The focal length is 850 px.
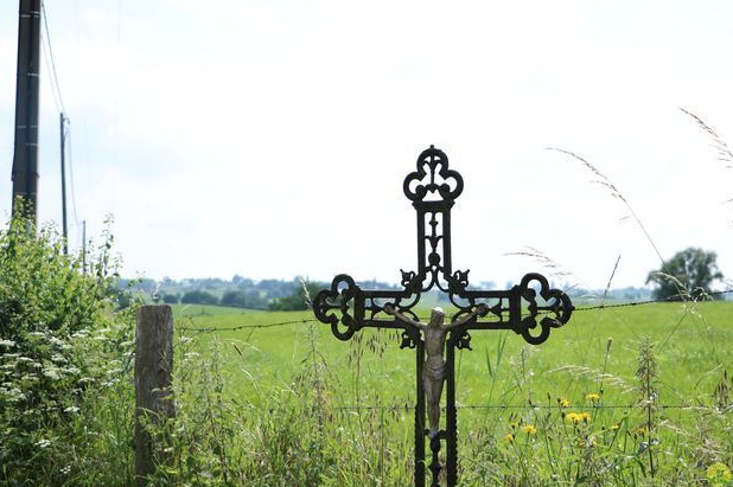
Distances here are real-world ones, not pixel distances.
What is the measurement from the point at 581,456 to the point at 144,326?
2925mm

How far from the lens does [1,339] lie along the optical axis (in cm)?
686

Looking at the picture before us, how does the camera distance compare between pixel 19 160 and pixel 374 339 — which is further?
pixel 19 160

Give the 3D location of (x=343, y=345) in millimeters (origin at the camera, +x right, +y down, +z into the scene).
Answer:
(-423, 1867, 15647)

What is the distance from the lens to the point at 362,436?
5.09 metres

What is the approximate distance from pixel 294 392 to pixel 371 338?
0.59m

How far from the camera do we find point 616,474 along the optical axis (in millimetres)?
4476

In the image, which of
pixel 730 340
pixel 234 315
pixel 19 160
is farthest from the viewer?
pixel 234 315

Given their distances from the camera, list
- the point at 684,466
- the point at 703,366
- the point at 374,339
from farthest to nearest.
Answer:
the point at 703,366 > the point at 374,339 > the point at 684,466

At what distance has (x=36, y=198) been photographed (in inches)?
360

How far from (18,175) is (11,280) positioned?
228 cm

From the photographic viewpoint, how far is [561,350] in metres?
14.5

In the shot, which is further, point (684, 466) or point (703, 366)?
point (703, 366)

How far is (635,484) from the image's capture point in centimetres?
451

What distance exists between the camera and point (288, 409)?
532cm

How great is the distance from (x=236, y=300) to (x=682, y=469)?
67.3 meters

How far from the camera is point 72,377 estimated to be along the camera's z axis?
6.33m

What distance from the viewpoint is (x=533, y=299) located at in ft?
14.6

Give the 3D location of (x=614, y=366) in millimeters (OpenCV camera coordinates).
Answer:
(3601, 1788, 12389)

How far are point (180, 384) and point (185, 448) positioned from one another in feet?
1.56

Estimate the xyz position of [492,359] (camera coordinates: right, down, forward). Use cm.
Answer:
(196, 180, 1324)

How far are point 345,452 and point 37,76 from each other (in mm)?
6315

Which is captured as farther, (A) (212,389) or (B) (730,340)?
(B) (730,340)
